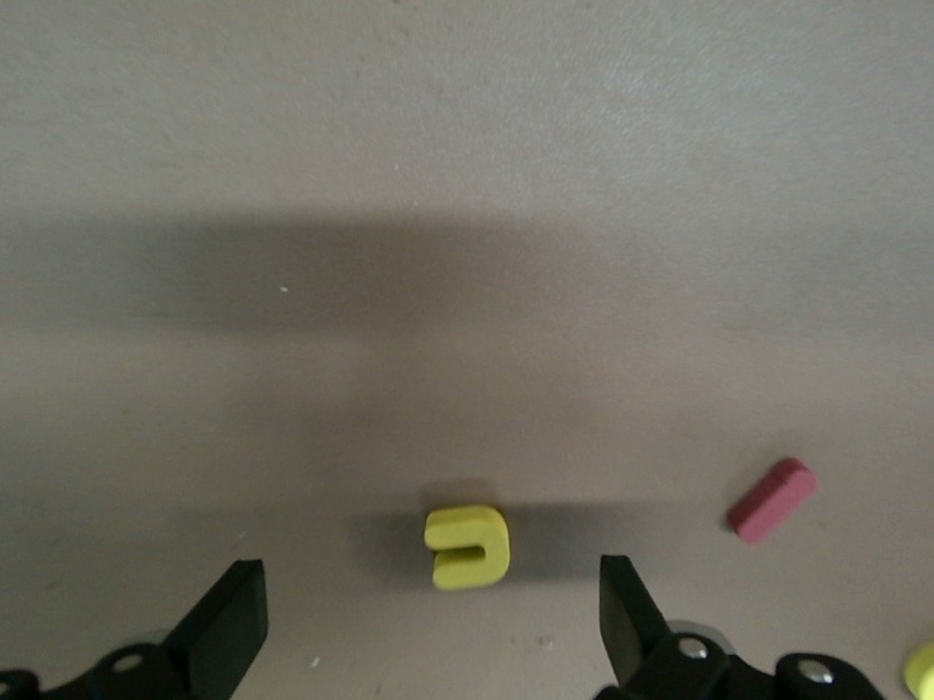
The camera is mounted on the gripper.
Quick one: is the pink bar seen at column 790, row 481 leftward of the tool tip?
no

